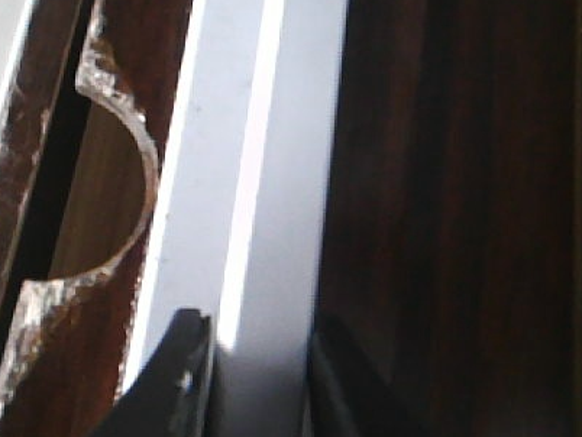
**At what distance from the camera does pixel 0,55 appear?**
approx. 20 cm

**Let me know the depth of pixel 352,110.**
approx. 22 cm

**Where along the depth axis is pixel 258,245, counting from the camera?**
approx. 10 cm

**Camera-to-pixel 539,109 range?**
approx. 25 cm

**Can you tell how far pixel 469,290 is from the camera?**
approx. 23 cm

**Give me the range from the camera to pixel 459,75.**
approx. 24 cm

